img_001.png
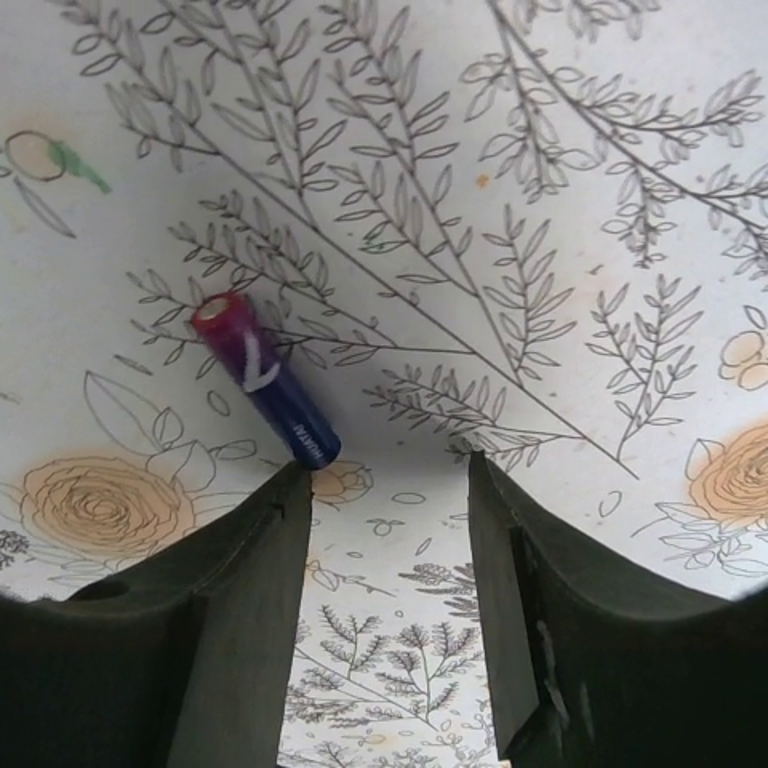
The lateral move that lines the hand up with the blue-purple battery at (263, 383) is 2.5 centimeters to the left.
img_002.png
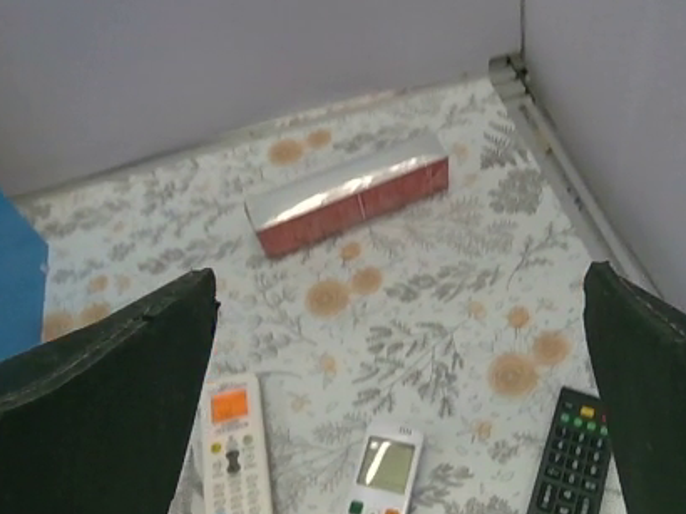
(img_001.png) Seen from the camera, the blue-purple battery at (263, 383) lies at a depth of 12.4 centimeters.
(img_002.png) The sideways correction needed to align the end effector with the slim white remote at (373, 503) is 2.2 centimeters to the left.
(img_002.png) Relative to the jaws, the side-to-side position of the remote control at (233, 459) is 13.0 centimeters to the left.
